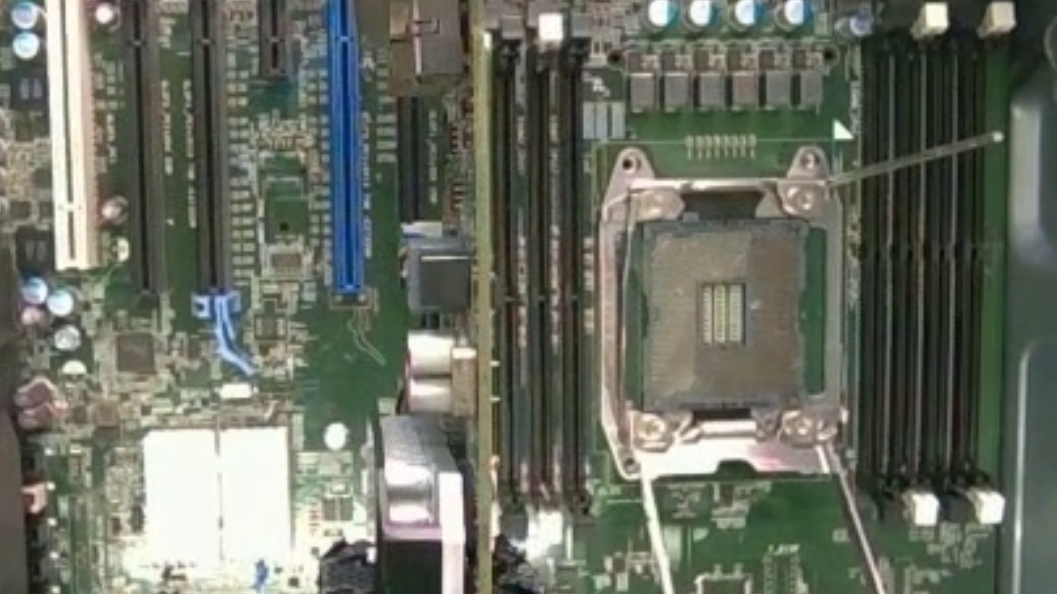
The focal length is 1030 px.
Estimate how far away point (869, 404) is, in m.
0.321
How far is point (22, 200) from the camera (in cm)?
31.4
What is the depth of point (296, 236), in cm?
31.7
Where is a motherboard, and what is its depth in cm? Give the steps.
Pixel: (726, 27)
Edge pixels: (14, 251), (998, 251)
Size in pixels = 998 − 14 = 984 px
Actual size ≈ 30.5 cm
Distance from the camera = focal length × actual size / size in pixels = 1030 × 30.5 / 984 = 31.9 cm
